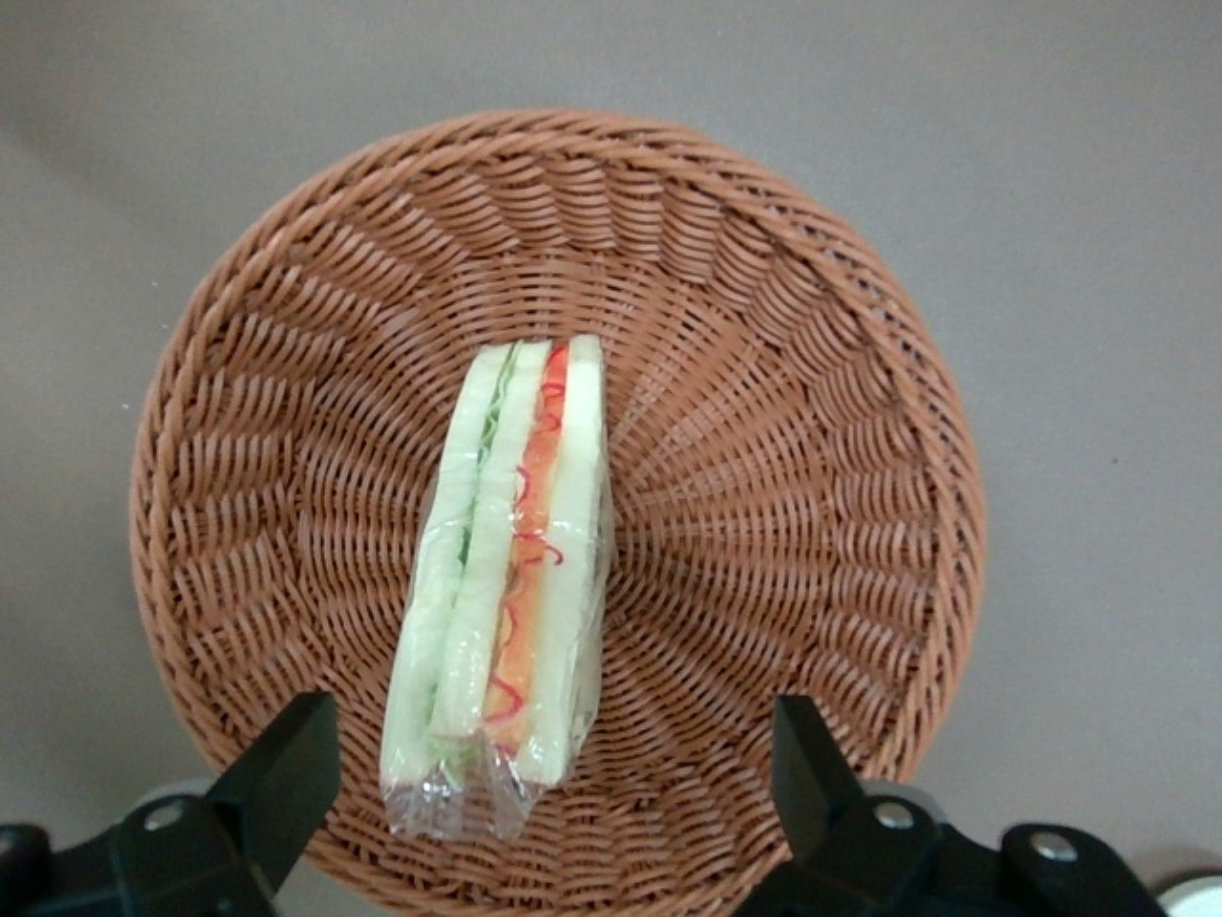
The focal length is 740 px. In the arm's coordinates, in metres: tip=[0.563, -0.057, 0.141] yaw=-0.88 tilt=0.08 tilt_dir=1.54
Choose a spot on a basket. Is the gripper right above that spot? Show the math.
Basket: pixel (799, 511)
Spot straight below the gripper: (579, 646)
Gap right in the image: about 0.076 m
Gap up in the image: about 0.021 m
Image right, in the arm's axes = (cos(yaw), sin(yaw)) = (cos(-0.88), sin(-0.88)) = (0.637, -0.771)
Image up, in the arm's axes = (-sin(yaw), cos(yaw)) = (0.771, 0.637)
Move = gap right * image right + gap up * image up = 0.076 * (0.637, -0.771) + 0.021 * (0.771, 0.637) = (0.065, -0.045) m
Target = tip + move = (0.563, -0.057) + (0.065, -0.045) = (0.628, -0.102) m
Length of the move = sqrt(0.065^2 + (-0.045)^2) = 0.079 m
Lined up (within 0.02 m)? 0.079 >= 0.02, so no
